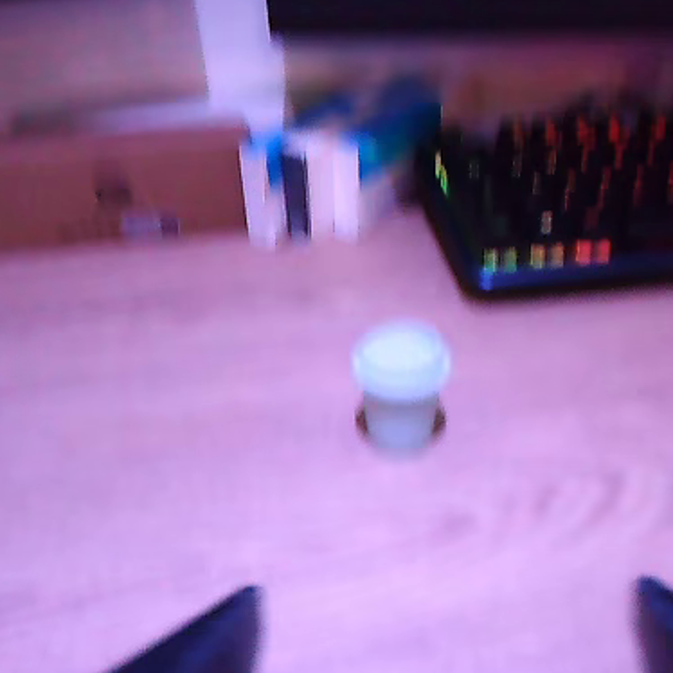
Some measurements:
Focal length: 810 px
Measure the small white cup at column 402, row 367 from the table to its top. 4.2 cm
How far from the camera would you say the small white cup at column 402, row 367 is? 29.0 cm
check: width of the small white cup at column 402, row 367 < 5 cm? yep
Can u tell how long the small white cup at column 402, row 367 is 5.0 cm
